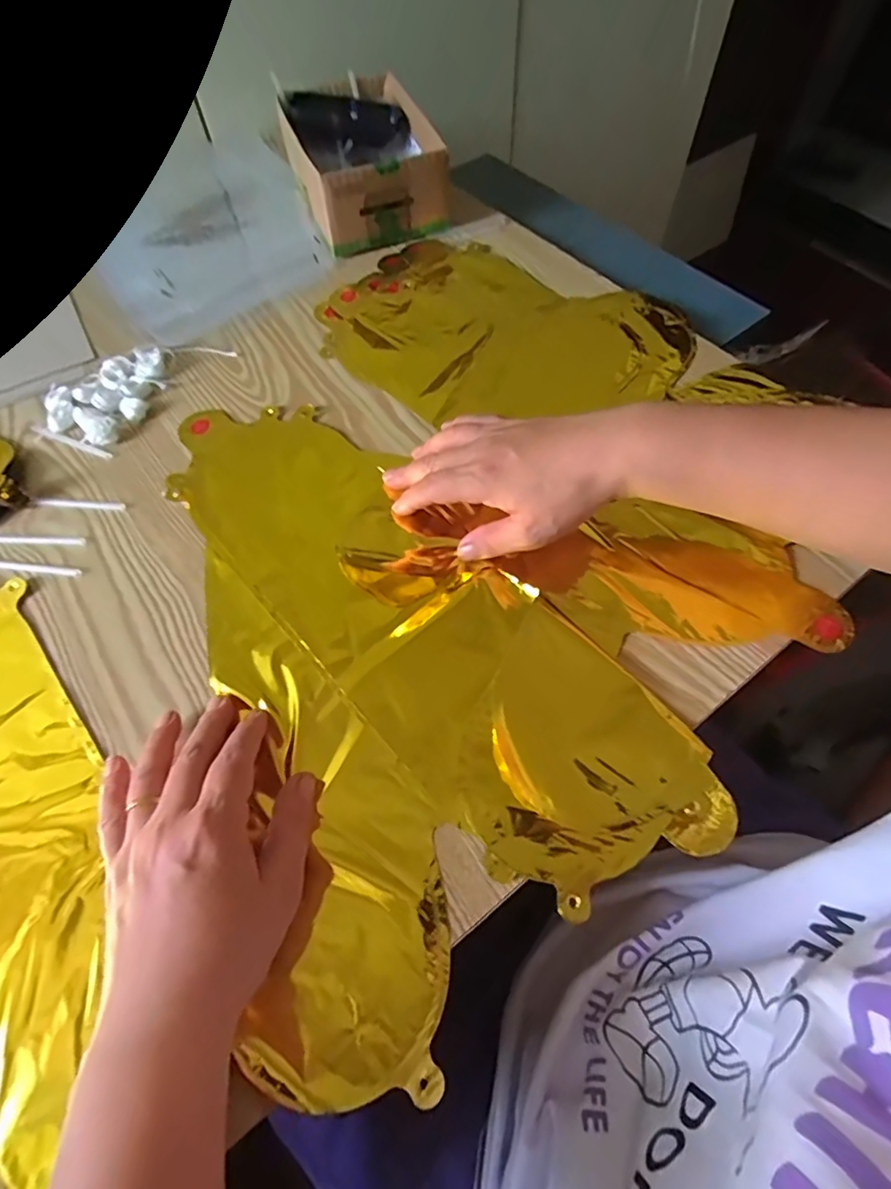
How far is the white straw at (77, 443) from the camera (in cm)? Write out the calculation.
Endpoints: (31, 429), (113, 456)
Real size ≈ 6.8 cm
Size in pixels = sqrt((113 - 31)^2 + (456 - 429)^2) = 86 px
Focal length ≈ 560 px
Distance = focal length * real size / size in pixels = 560 * 6.8 / 86 = 44.3 cm
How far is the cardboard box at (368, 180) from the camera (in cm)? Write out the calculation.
Endpoints: (351, 75), (393, 245)
Real size ≈ 17.7 cm
Size in pixels = sqrt((393 - 351)^2 + (245 - 75)^2) = 175 px
Distance = focal length * real size / size in pixels = 560 * 17.7 / 175 = 56.6 cm
